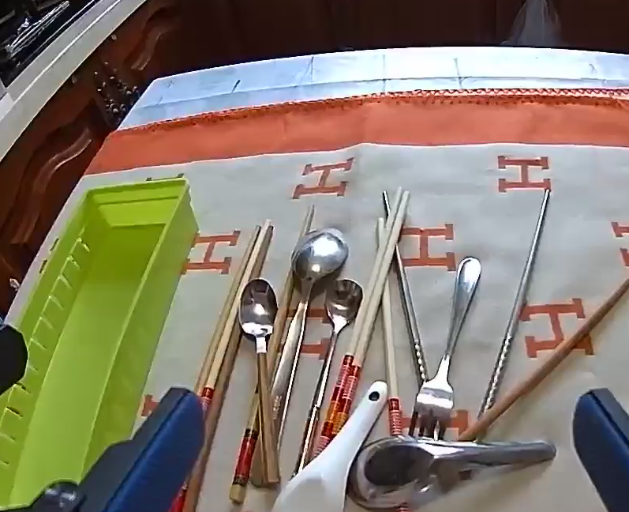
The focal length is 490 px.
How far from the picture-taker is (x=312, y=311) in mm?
336

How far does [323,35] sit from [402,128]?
0.68 metres

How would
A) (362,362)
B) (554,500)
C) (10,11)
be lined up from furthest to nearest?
(10,11)
(362,362)
(554,500)

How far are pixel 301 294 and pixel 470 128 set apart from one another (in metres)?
0.23

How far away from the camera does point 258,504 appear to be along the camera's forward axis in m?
0.26

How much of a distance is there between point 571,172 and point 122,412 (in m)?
0.40

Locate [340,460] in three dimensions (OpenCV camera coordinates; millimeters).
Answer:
(12, 114, 253)

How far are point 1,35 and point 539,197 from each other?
36.67 inches

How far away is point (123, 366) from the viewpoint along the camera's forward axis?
300 mm

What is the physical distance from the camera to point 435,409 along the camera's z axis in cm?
26.0

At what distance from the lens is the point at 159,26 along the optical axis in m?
0.85

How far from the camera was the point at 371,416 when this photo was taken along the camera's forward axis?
0.27m

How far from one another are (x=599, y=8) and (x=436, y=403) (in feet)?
3.25

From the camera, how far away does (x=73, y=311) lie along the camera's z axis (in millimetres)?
385

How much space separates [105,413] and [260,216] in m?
0.21

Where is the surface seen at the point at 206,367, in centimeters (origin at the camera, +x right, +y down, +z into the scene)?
(-7.6, 7.5, 32.1)

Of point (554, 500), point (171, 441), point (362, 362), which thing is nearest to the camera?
point (171, 441)

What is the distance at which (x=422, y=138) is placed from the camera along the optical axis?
16.85 inches

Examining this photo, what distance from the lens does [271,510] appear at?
0.832ft

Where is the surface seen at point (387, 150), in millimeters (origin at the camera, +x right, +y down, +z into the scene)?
(65, -95, 424)

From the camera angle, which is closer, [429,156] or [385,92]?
[429,156]

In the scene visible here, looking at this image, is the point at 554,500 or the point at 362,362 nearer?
the point at 554,500

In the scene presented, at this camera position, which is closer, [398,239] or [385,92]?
[398,239]
